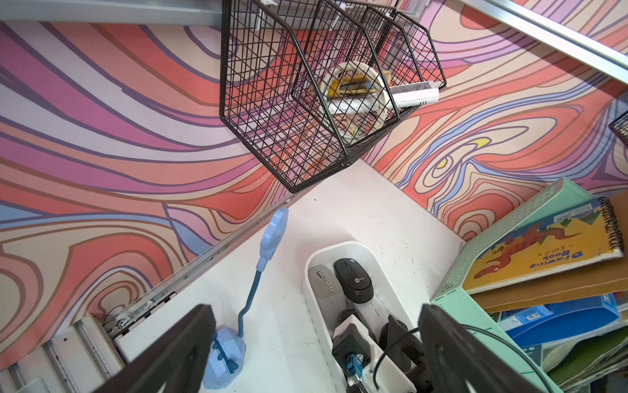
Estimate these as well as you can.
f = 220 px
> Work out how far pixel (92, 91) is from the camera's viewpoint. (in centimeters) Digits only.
17.6
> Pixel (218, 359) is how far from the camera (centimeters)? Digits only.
24.6
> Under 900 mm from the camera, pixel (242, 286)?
yes
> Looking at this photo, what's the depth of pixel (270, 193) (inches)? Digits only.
21.2
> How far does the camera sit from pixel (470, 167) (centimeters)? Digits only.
61.9
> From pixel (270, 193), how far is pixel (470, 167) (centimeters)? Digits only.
55.7
